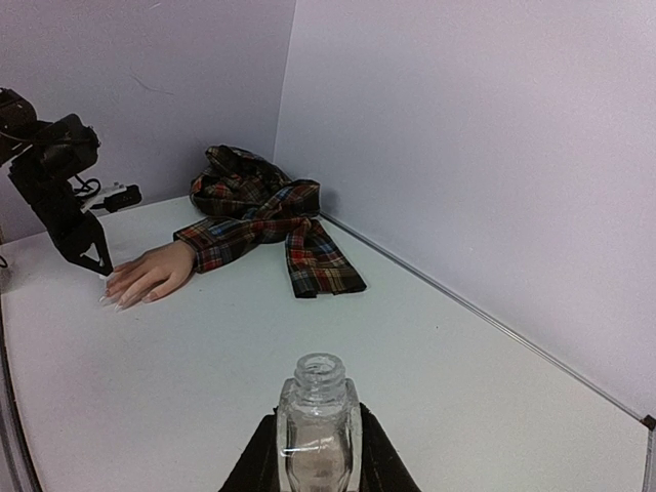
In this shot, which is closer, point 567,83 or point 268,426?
point 268,426

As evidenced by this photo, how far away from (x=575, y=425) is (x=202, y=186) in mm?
842

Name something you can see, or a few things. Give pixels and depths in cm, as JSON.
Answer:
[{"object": "uncapped bottle", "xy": [319, 411], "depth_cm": 7.9}]

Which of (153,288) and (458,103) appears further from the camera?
(458,103)

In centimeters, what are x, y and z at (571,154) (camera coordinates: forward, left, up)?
(46.4, -41.0, 15.1)

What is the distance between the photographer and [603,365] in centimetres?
48.7

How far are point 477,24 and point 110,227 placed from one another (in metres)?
0.823

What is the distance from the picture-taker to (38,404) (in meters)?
0.304

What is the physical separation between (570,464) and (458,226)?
0.473 metres

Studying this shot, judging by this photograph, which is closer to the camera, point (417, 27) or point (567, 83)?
point (567, 83)

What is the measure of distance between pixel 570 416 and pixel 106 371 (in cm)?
68.6

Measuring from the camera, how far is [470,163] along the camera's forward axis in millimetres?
601

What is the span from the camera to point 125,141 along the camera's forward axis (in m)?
0.671

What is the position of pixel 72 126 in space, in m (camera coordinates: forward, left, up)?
(0.321, 0.286, 0.138)

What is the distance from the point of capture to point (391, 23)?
0.623m

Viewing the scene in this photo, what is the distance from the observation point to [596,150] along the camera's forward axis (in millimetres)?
431

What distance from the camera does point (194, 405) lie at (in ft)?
1.230

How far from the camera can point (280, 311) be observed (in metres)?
0.547
